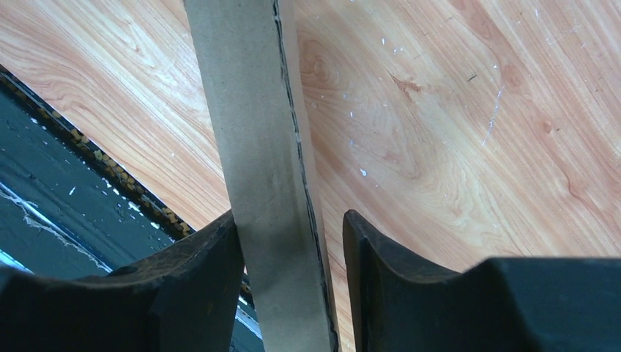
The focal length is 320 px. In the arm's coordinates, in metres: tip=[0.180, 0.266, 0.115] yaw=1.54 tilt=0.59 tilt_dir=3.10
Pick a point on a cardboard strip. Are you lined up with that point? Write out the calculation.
Cardboard strip: pixel (244, 38)
Spot straight below the gripper: (294, 212)
Offset right in the image ~ -0.011 m
Offset up in the image ~ 0.073 m
Image right, in the arm's axes = (cos(yaw), sin(yaw)) = (cos(1.54), sin(1.54)) = (0.031, 1.000)
Image up, in the arm's axes = (-sin(yaw), cos(yaw)) = (-1.000, 0.031)
Move = offset right * image right + offset up * image up = -0.011 * (0.031, 1.000) + 0.073 * (-1.000, 0.031) = (-0.073, -0.009) m
Goal = tip + move = (0.180, 0.266) + (-0.073, -0.009) = (0.107, 0.257) m
Length of the move = sqrt((-0.073)**2 + (-0.009)**2) = 0.074 m
Lined up (within 0.02 m)? 0.074 >= 0.02, so no
